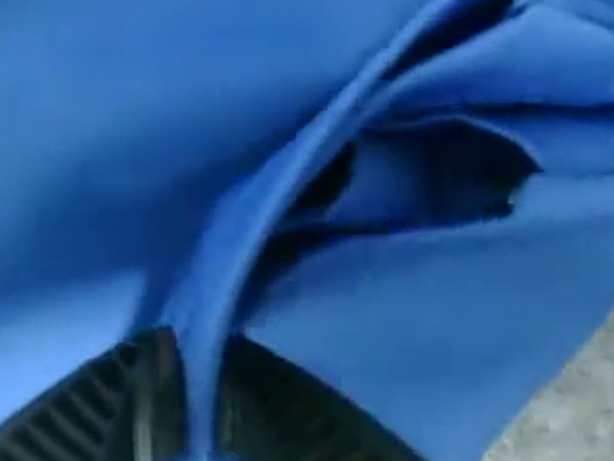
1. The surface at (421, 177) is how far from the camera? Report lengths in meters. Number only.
0.136
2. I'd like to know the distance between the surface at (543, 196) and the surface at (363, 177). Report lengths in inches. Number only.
1.0
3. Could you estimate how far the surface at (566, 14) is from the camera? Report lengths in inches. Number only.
4.8
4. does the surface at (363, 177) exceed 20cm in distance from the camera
Nope.
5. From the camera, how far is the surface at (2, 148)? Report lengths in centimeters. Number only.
12.6
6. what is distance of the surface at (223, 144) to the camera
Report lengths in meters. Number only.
0.136
